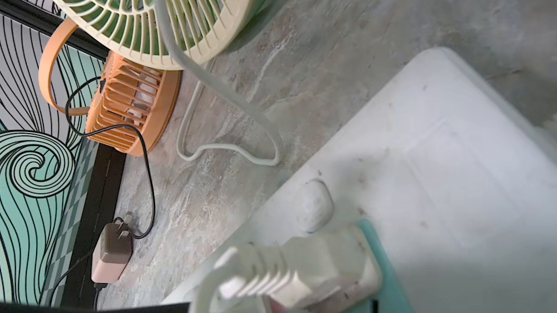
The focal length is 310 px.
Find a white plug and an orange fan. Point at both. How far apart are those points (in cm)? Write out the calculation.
White plug: at (317, 274), depth ≈ 9.0 cm
Orange fan: at (136, 95), depth ≈ 34.3 cm
Difference in the image plane ≈ 19.7 cm
Depth difference = 34.3 - 9.0 = 25.3 cm
Distance = sqrt(difference in the image plane^2 + depth difference^2) = sqrt(19.7^2 + 25.3^2) = 32.1 cm
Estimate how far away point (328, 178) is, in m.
0.12
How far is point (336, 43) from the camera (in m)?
0.18
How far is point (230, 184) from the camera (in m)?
0.22
